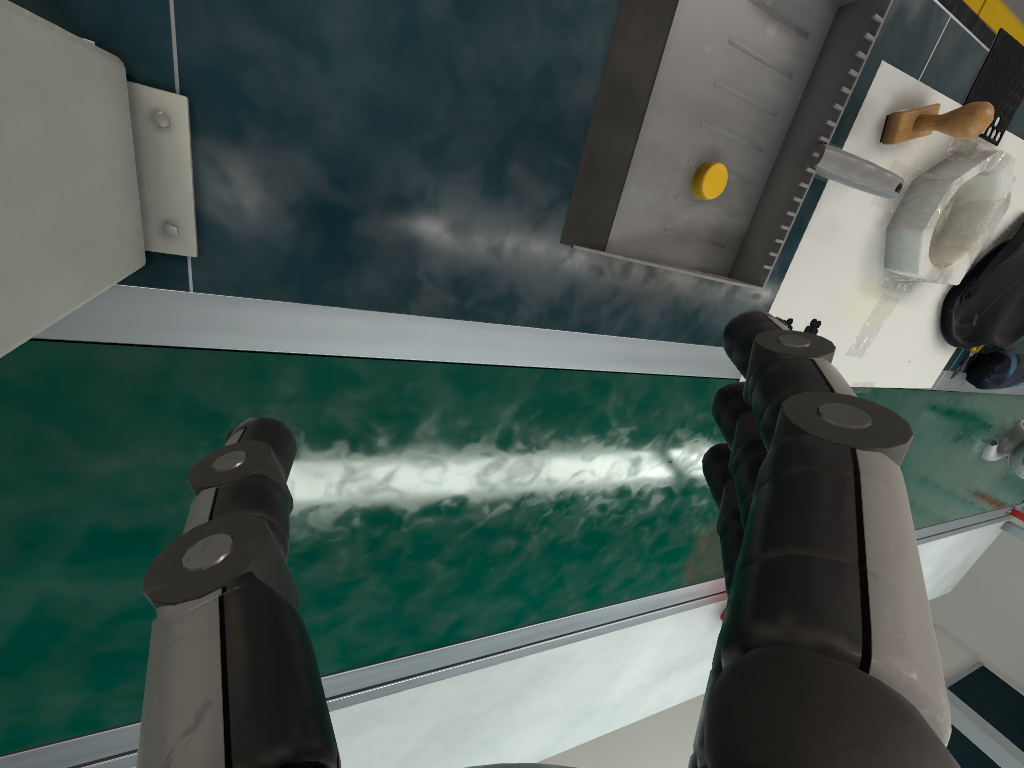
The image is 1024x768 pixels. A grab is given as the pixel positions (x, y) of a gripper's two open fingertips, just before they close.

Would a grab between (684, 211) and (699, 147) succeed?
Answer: No

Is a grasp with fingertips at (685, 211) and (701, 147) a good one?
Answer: No

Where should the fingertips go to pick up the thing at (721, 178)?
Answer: [[698, 211], [713, 148]]

